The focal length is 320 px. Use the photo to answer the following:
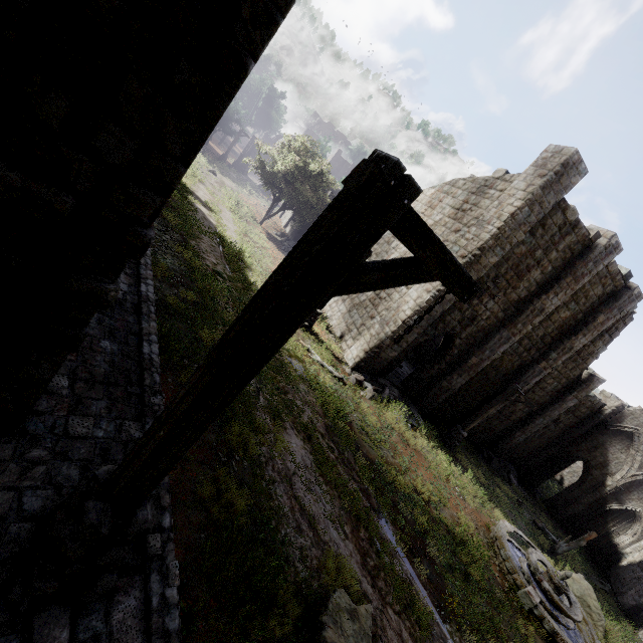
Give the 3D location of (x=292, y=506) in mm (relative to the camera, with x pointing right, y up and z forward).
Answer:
(-598, -3874, 6719)

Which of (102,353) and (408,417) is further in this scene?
(408,417)

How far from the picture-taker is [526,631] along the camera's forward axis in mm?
8930

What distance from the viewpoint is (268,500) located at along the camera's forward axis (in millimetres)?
6480

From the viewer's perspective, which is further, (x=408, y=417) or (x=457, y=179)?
(x=457, y=179)

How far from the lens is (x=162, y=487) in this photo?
4434 mm

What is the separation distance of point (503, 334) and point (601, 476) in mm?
16875

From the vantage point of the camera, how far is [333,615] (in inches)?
213

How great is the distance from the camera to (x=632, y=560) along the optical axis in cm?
2155

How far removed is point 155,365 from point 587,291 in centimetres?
1971

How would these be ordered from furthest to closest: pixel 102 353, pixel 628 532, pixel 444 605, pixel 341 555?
pixel 628 532, pixel 444 605, pixel 341 555, pixel 102 353

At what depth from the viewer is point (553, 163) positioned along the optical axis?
1223 centimetres

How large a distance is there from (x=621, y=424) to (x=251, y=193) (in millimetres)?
39793

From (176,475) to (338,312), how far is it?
1468 centimetres

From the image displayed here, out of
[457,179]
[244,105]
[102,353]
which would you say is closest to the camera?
[102,353]

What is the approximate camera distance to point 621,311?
673 inches

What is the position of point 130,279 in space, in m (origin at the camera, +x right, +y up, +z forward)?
(-4.47, 0.97, 7.51)

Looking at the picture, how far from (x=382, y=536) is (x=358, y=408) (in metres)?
5.16

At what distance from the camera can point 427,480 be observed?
1195cm

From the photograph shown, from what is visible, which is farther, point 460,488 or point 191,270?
point 460,488

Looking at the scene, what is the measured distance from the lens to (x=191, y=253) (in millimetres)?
12852

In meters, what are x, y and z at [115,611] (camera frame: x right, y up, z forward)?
(-2.11, -2.96, 3.29)

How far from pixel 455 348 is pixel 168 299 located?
44.8ft
